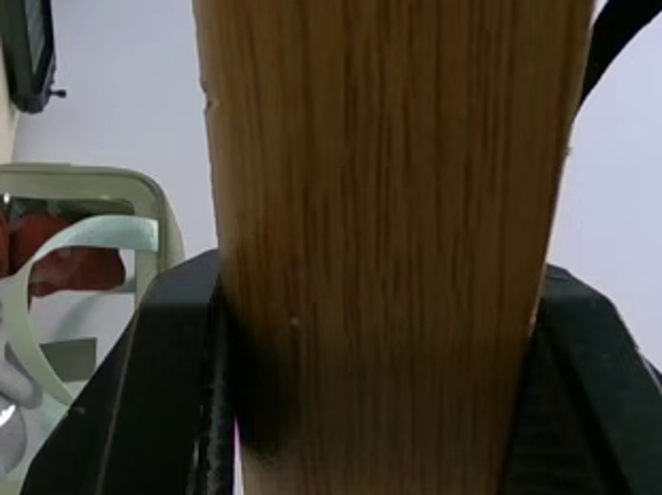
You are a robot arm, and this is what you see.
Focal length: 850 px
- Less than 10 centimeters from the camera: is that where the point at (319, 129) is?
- yes
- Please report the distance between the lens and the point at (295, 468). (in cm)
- 8.9 centimeters.
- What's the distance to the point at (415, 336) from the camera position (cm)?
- It's 7.7 centimeters away.
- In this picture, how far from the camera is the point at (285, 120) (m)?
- It's about 0.066 meters away.
